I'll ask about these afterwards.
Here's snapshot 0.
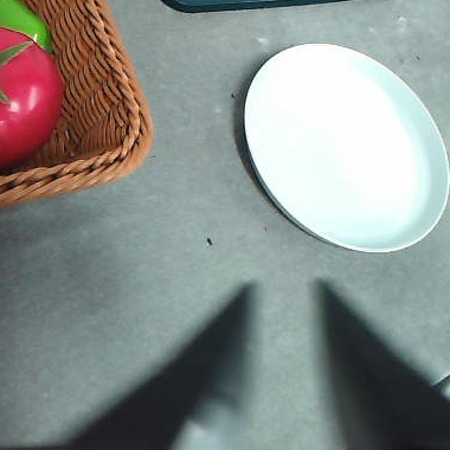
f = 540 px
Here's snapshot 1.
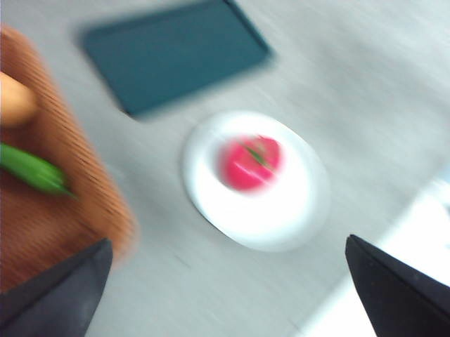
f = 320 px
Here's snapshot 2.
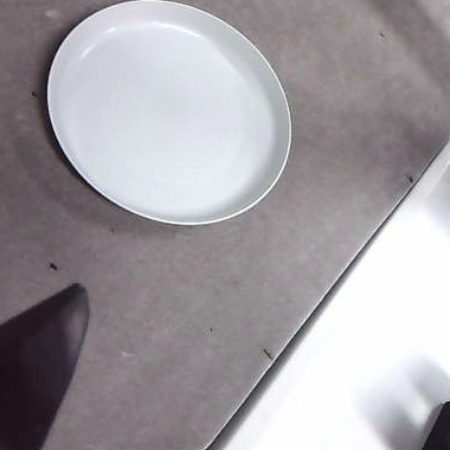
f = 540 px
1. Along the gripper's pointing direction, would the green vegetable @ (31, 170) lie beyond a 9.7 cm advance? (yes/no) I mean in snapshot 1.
Yes
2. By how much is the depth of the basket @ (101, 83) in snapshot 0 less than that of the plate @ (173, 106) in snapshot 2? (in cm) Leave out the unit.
10.1
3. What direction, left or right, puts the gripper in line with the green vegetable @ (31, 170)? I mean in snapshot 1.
left
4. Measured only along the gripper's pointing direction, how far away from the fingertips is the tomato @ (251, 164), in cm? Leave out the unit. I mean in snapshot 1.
25.5
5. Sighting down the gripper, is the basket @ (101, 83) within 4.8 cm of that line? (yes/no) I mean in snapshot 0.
No
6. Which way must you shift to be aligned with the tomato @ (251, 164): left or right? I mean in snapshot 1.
right
